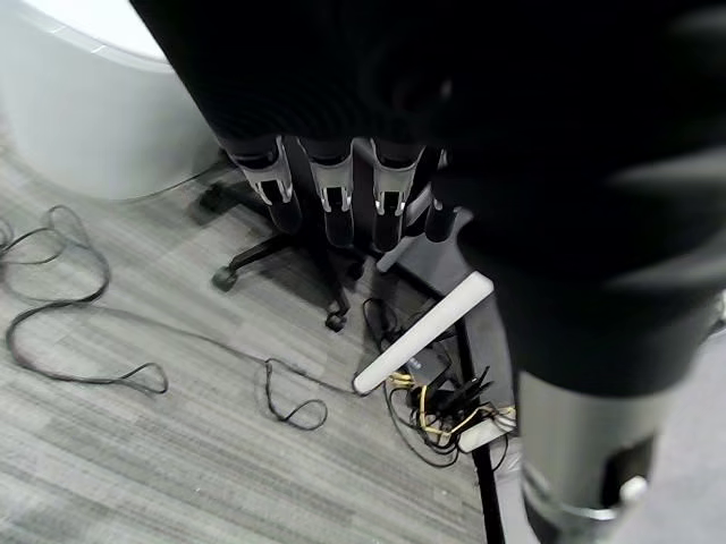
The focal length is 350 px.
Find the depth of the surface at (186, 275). About 81.7 cm.
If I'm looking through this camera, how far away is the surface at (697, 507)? I'd estimate 56.2 cm.
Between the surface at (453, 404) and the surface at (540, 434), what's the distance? I get 95.4 cm.
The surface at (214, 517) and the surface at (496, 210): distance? Just about 67.1 cm.
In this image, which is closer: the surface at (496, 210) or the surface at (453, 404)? Looks like the surface at (496, 210).
